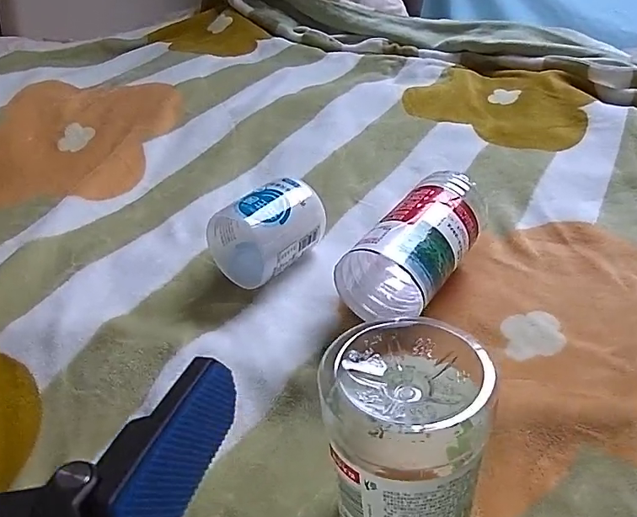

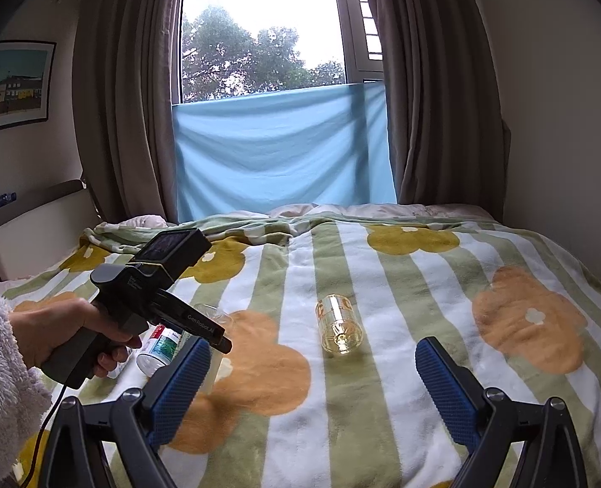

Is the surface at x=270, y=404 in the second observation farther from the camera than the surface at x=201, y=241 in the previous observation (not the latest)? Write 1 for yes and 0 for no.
0
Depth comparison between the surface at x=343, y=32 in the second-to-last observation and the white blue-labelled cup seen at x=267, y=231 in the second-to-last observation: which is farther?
surface at x=343, y=32 in the second-to-last observation
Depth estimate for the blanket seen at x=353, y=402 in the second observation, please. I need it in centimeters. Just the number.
26.4
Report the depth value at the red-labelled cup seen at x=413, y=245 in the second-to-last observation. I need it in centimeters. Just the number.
31.2
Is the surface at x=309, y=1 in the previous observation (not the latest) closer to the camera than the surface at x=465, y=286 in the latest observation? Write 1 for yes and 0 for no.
0
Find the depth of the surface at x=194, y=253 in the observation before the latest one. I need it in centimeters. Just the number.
41.7
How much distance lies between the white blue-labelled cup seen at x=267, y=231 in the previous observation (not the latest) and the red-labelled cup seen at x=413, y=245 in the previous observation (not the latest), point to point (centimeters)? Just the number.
10.2
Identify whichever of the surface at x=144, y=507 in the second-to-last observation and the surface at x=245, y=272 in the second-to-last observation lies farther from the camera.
surface at x=245, y=272 in the second-to-last observation
